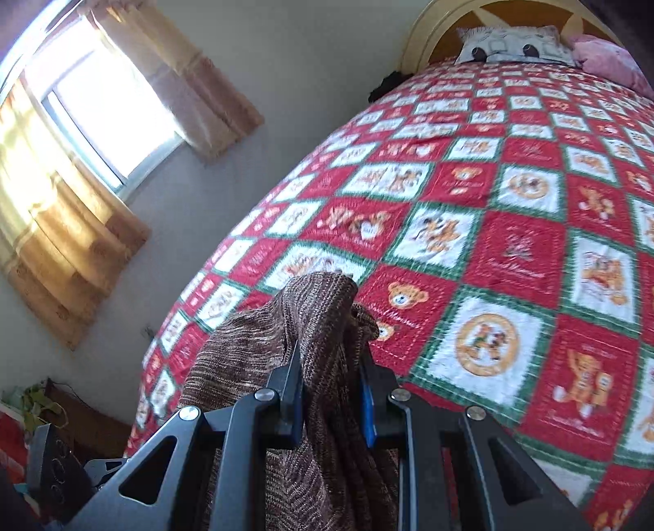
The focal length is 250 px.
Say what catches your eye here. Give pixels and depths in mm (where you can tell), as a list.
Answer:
- garment (319, 327): 99 mm
- curtained window (94, 123)

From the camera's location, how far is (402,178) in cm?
33.3

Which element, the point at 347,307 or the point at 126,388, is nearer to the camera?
the point at 347,307

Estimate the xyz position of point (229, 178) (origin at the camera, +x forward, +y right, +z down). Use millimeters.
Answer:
(1179, -530, -547)

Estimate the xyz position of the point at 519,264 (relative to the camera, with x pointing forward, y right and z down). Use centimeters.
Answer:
(17.3, 16.5, -1.5)

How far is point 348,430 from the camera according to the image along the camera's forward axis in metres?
0.088

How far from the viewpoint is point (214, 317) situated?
352 millimetres

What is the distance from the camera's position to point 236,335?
0.180m

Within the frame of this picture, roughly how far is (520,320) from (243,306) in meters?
0.321

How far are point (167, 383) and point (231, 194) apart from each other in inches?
44.30

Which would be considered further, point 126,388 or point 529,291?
point 126,388

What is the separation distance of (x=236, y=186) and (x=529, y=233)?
4.356 feet

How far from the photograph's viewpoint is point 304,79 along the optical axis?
1231 mm

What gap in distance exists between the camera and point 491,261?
19.1cm

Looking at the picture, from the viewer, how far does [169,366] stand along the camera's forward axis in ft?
1.130

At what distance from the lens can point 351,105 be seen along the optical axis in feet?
4.968

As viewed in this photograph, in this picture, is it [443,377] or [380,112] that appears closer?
[443,377]

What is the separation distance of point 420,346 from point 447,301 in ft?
0.149
